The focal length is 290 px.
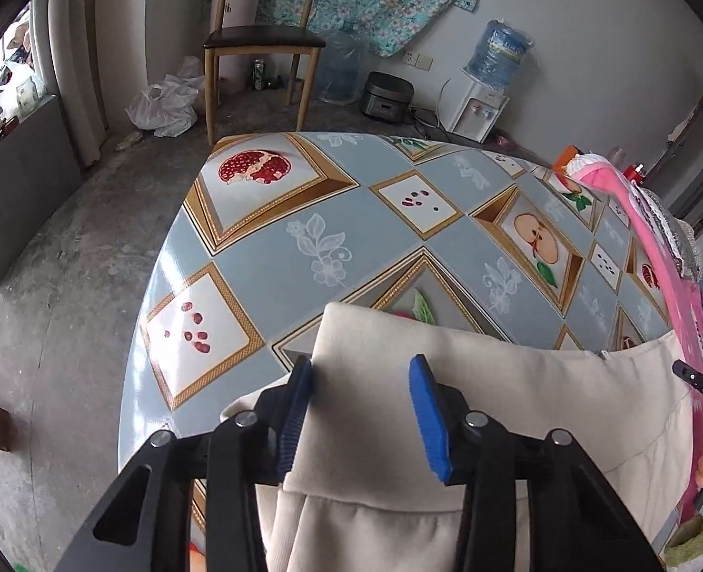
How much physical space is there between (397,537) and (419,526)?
0.035ft

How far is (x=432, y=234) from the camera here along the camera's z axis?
232 millimetres

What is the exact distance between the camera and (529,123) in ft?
4.856

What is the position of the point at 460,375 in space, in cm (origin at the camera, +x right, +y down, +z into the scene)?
(5.1, 4.2, 12.7)

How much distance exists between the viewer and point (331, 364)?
0.120 m

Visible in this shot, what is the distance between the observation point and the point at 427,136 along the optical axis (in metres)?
1.314

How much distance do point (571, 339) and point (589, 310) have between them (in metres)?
0.065

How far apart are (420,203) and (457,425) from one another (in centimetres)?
21.2

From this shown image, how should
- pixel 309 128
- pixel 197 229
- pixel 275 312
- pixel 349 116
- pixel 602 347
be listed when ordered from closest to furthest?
pixel 275 312 < pixel 197 229 < pixel 602 347 < pixel 309 128 < pixel 349 116

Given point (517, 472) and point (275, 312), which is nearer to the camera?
point (517, 472)

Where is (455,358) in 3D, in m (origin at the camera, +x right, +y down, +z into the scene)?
(0.050, 0.035, 0.131)

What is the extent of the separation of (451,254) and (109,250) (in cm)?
88.7

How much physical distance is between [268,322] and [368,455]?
0.305 ft

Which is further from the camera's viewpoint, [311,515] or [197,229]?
[197,229]

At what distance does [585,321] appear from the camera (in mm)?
230

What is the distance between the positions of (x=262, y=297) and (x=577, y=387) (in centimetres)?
20.7

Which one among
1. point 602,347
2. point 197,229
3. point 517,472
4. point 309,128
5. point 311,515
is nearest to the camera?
point 517,472

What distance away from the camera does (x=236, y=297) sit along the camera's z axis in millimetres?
166

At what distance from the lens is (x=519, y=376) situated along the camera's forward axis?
0.432ft

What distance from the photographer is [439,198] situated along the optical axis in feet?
0.856

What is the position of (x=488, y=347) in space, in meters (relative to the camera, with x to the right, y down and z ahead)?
(0.070, 0.032, 0.137)

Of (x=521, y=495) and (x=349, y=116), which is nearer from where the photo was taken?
(x=521, y=495)

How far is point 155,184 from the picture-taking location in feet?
2.571
